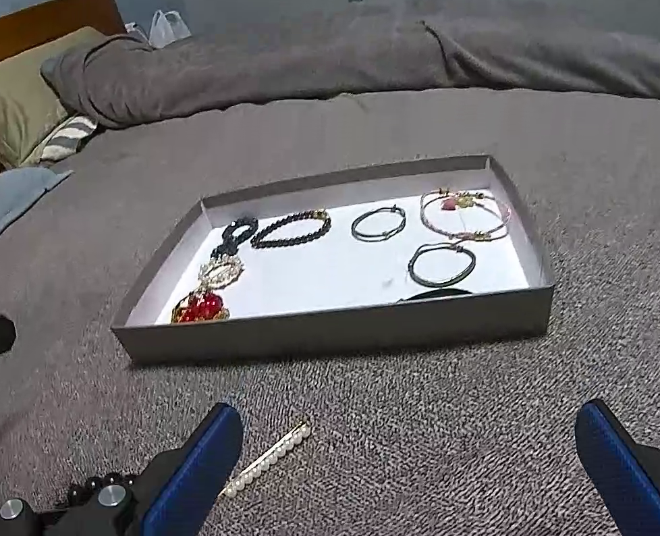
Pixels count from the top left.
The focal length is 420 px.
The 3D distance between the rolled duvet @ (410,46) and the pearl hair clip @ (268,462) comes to 29.0 inches.
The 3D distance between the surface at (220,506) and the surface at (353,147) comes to 17.4 inches.
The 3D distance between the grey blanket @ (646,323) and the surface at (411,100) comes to 21.5 inches.
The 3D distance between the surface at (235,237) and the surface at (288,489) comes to 10.0 inches.
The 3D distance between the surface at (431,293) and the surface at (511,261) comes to 2.6 inches.
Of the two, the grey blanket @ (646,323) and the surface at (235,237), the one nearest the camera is the grey blanket @ (646,323).
